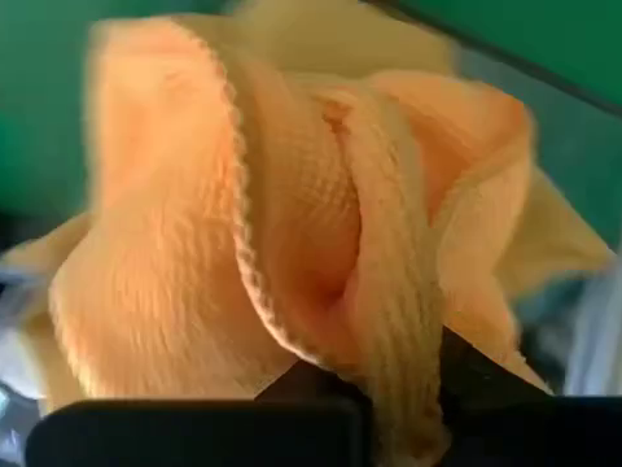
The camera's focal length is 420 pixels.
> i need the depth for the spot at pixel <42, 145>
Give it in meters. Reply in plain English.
Along the camera's viewing axis, the spot at pixel <42, 145> is 0.20 meters out.
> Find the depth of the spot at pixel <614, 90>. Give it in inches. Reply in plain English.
From the viewpoint of this photo, the spot at pixel <614, 90> is 7 inches away.
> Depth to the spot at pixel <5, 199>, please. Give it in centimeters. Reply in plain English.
The camera is separated from the spot at pixel <5, 199> by 22 centimeters.
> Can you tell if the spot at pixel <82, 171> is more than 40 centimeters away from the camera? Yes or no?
No.
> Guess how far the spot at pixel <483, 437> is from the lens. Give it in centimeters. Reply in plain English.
The estimated depth of the spot at pixel <483, 437> from the camera is 5 centimeters.
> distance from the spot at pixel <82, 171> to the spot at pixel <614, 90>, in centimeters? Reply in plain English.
As the crow flies, the spot at pixel <82, 171> to the spot at pixel <614, 90> is 25 centimeters.
